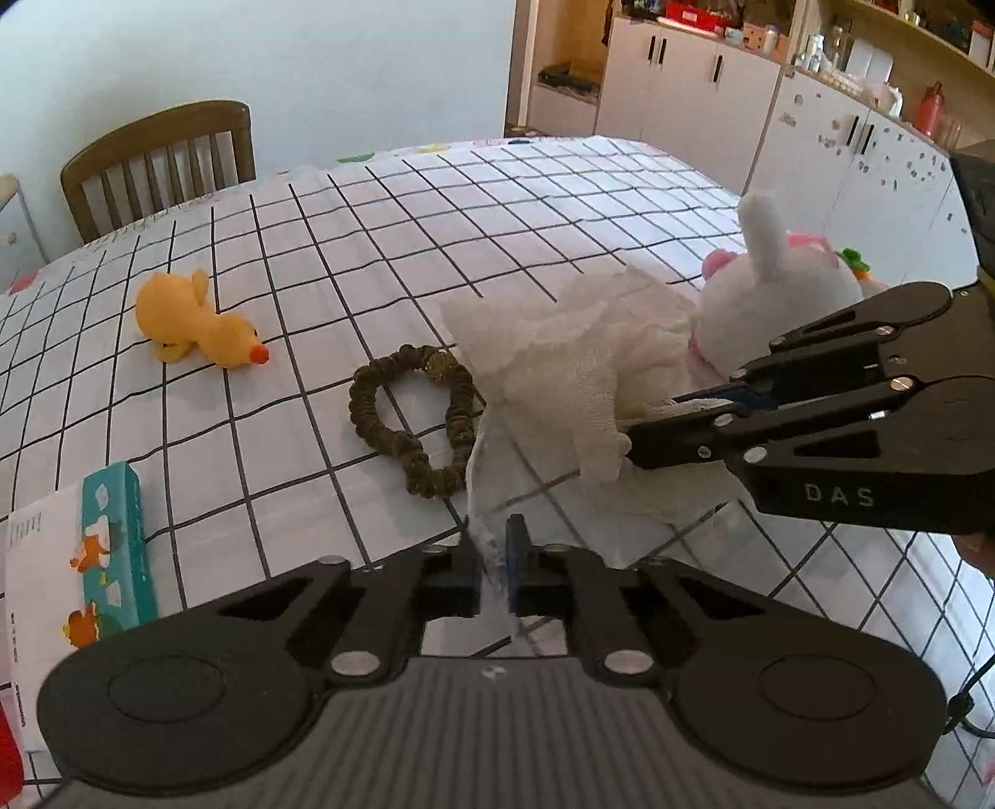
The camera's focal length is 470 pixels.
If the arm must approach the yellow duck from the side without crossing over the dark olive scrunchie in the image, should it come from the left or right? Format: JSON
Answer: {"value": "left"}
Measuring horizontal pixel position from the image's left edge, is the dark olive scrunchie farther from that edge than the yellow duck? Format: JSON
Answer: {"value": "yes"}
